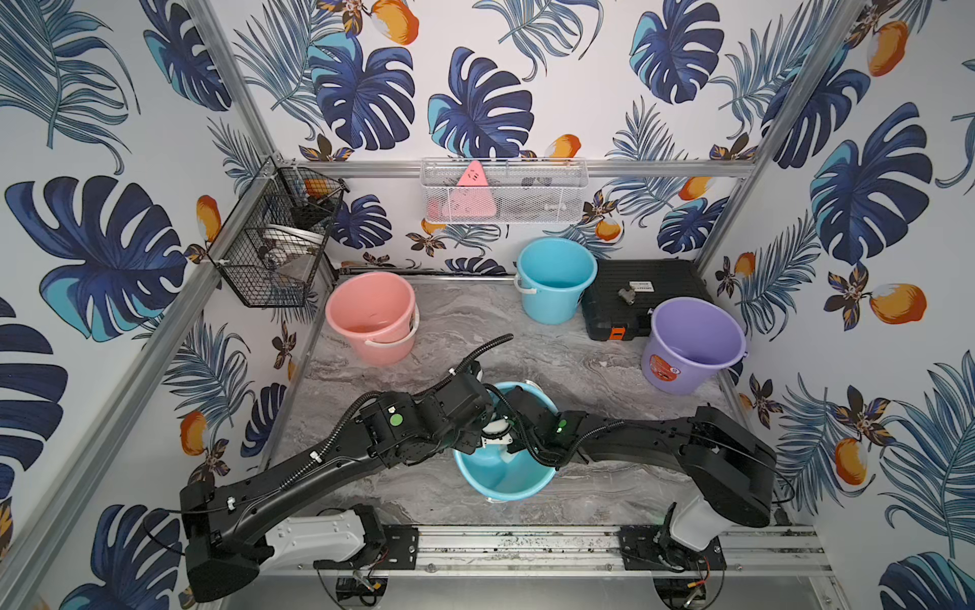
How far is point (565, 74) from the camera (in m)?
0.792
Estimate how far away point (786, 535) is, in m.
0.784
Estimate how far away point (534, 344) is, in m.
1.088
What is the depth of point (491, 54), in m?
0.771
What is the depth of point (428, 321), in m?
1.136
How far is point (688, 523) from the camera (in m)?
0.590
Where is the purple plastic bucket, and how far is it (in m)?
(689, 340), 0.882 m
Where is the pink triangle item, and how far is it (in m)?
(472, 193), 0.939 m
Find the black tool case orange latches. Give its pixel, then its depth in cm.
(618, 303), 108.2 cm
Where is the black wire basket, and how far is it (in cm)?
(271, 251), 84.6 cm
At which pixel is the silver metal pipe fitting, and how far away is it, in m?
(629, 296), 1.077 m
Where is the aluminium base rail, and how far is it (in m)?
(443, 550), 0.770 m
